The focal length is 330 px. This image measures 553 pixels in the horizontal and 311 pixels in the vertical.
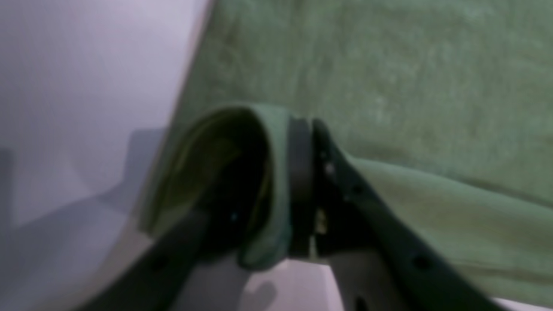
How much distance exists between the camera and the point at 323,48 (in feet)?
0.491

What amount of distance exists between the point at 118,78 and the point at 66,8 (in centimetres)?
2.9

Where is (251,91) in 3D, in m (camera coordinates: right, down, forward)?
(-0.011, -0.027, 0.139)

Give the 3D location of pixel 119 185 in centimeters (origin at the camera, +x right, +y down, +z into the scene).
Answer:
(-6.0, 1.2, 12.8)

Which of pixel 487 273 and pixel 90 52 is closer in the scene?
pixel 90 52

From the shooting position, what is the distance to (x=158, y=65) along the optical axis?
0.130 meters

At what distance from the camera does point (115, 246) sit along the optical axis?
0.426 feet

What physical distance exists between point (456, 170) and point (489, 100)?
44mm

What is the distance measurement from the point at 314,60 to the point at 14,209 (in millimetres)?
131

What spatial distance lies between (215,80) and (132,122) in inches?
1.41

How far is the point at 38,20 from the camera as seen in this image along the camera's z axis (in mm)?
119

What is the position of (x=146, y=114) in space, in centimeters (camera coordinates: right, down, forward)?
(-5.0, -1.6, 13.0)

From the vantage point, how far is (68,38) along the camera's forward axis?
0.397ft

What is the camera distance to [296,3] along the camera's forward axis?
0.145 m

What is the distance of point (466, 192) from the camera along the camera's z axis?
16.7 cm

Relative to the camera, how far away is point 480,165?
0.170m

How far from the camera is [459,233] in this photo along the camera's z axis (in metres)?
0.166

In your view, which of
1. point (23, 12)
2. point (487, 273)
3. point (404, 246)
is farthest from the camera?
point (487, 273)

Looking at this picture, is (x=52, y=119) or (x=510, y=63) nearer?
(x=52, y=119)

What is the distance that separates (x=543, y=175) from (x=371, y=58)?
125 mm

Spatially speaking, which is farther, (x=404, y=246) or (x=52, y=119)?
(x=52, y=119)

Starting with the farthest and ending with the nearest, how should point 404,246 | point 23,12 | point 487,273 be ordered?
point 487,273, point 23,12, point 404,246

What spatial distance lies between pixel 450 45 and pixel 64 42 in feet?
0.575
